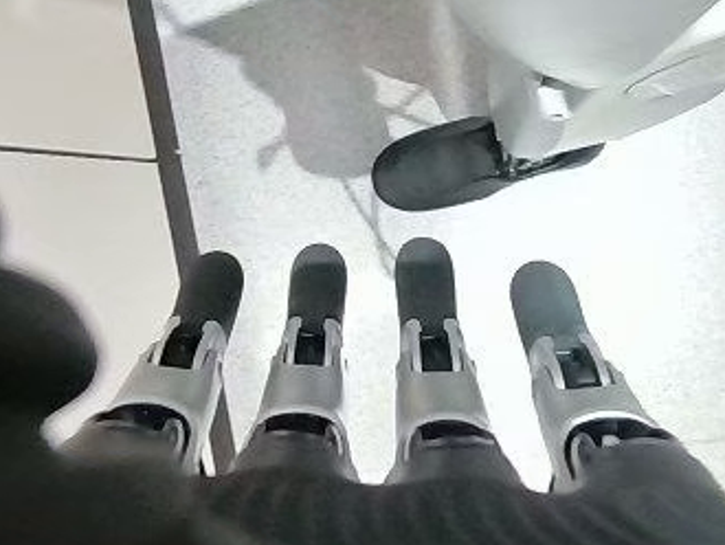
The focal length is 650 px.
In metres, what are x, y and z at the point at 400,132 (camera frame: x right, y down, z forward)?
(0.029, -0.110, 0.516)

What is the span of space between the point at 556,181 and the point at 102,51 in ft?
1.097

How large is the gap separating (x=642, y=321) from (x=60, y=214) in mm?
410

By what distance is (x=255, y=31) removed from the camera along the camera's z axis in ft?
1.712

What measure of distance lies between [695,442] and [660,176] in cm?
19.9

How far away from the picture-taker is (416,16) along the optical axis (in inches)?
19.97

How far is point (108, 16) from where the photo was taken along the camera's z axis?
42.9 cm

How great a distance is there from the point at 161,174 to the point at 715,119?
0.403 metres

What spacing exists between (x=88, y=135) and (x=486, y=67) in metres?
0.295

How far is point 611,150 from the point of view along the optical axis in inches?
19.45

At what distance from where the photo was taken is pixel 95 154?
394 mm

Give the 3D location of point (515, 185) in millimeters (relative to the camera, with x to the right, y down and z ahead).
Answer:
(114, -66, 503)

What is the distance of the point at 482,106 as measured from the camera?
507 mm

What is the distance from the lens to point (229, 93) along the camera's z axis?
0.528m

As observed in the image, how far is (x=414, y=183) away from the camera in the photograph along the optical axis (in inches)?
19.14

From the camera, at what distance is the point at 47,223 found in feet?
1.120

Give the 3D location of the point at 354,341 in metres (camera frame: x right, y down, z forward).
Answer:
(-0.008, 0.056, 0.532)

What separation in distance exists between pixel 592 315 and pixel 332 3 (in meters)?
0.313
